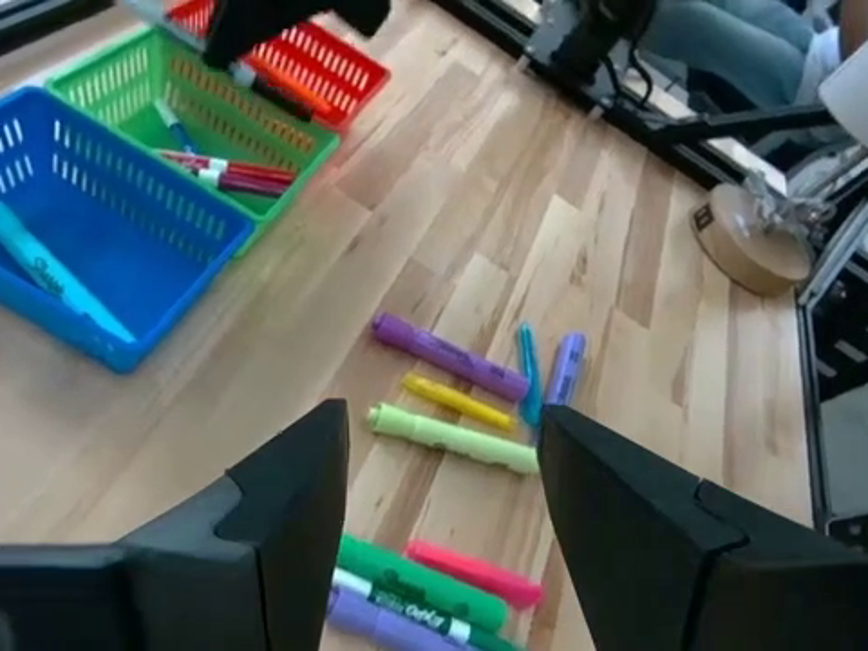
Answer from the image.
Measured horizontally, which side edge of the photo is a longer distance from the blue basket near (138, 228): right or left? right
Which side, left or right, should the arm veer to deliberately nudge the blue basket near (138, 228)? left
